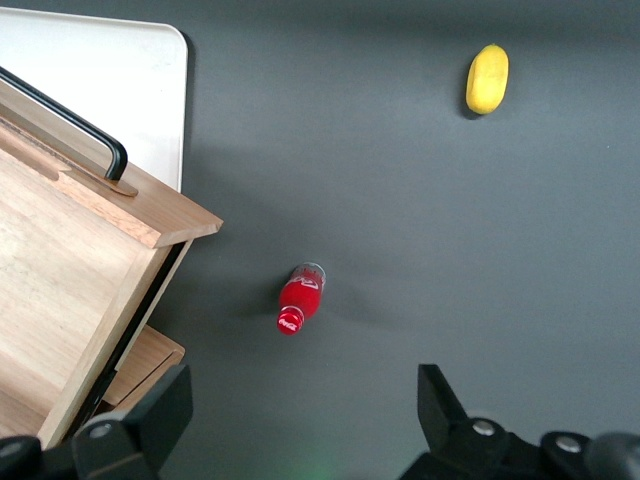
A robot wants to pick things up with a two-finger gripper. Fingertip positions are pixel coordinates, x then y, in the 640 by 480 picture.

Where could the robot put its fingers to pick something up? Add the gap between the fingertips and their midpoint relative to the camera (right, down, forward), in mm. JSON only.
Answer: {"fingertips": [[463, 60], [500, 111]], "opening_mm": 88, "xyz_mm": [218, -214, 531]}

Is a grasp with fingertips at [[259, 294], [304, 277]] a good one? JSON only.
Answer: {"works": false, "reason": "misses"}

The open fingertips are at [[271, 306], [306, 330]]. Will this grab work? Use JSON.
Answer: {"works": true}

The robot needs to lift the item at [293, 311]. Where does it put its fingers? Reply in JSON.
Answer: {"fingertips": [[272, 307], [312, 321]]}

